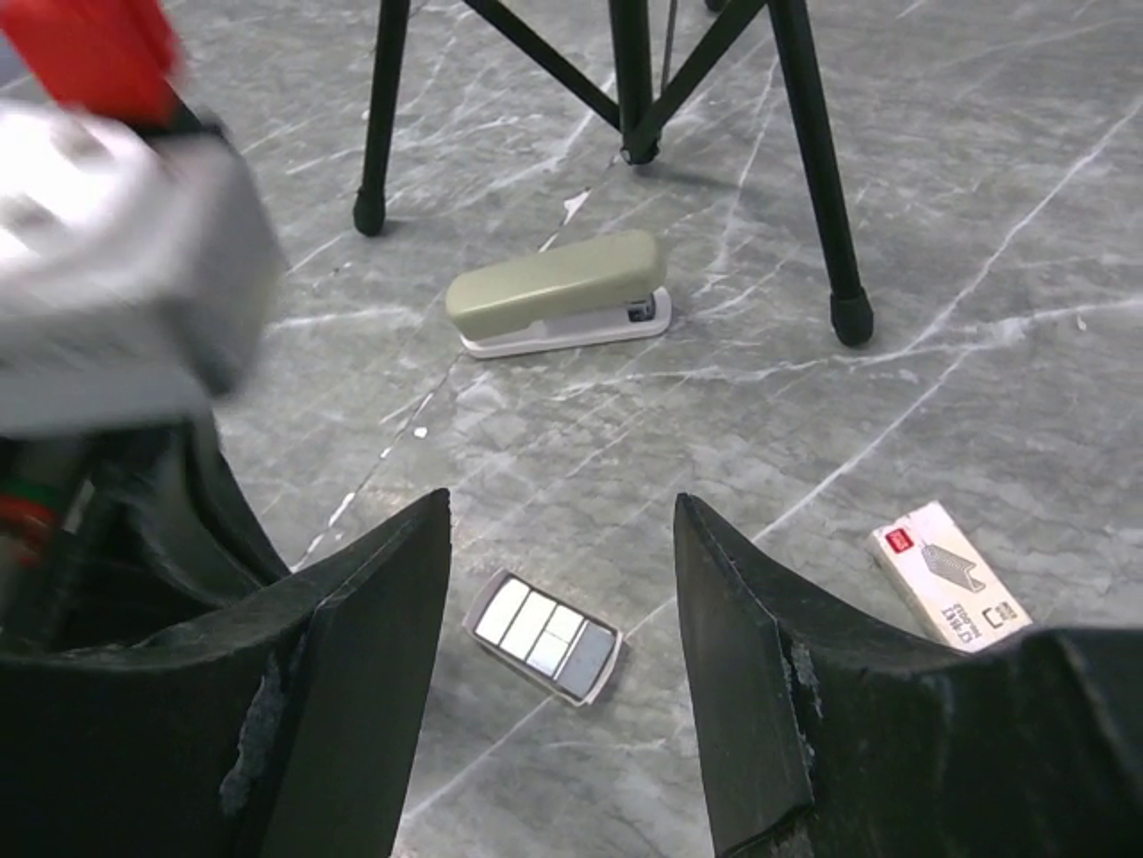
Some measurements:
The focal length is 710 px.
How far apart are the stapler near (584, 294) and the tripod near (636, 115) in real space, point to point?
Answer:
About 12.2 cm apart.
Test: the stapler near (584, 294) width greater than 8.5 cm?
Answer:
no
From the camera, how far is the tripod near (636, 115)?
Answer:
I'd say 37.2 cm.
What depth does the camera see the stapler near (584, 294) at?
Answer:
Roughly 31.8 cm.
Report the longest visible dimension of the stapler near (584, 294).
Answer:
Best guess, 10.1 cm.
